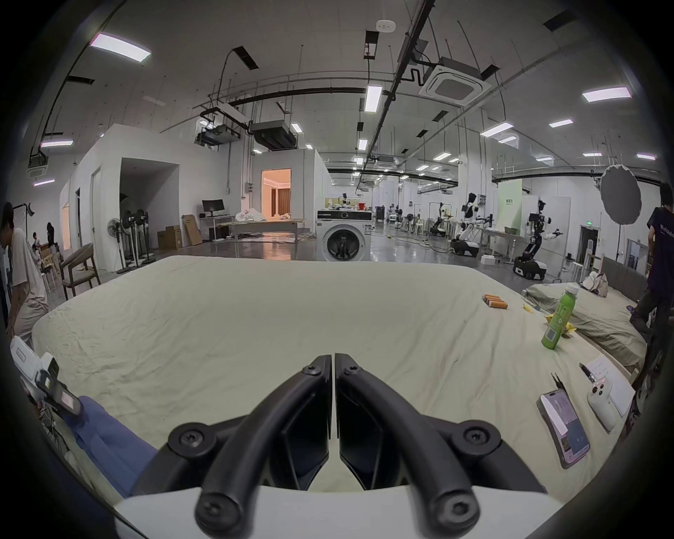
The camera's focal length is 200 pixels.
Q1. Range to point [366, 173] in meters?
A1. 7.24 metres or so.

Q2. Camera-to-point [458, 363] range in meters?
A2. The camera is 0.32 metres from point [458, 363].

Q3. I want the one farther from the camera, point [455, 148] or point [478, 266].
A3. Point [455, 148] lies farther out.

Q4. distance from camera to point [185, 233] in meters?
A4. The depth is 4.40 metres.

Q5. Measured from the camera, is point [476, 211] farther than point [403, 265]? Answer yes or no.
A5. Yes

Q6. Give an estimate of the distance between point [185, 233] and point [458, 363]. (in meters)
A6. Around 6.13 metres, point to point.

